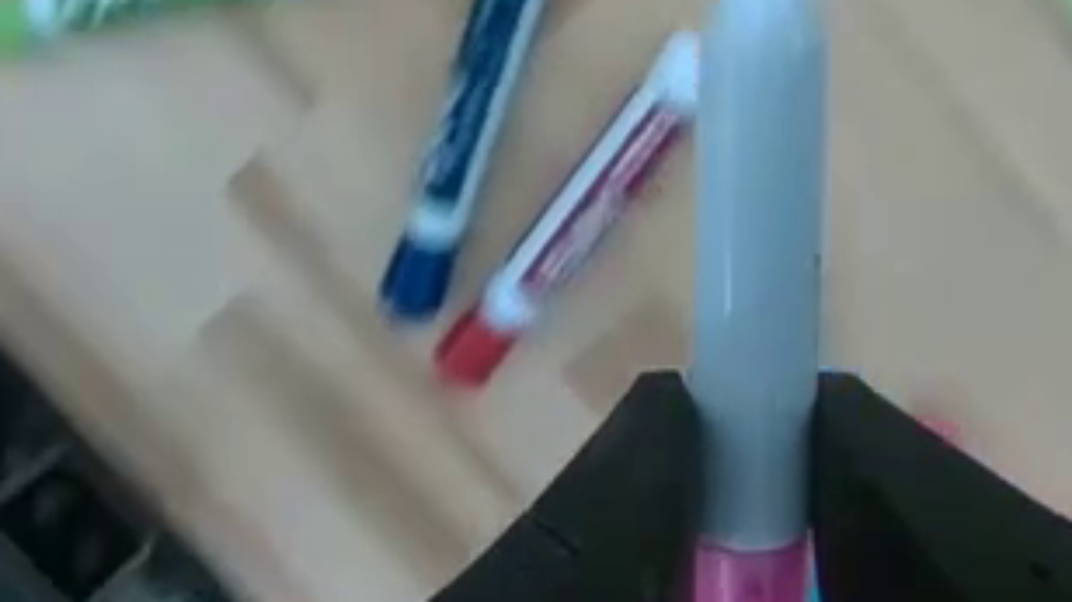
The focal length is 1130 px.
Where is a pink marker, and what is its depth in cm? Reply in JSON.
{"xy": [739, 339], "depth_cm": 9.7}
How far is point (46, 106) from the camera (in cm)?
32.8
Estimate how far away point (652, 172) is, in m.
0.291
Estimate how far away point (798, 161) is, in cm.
9.2
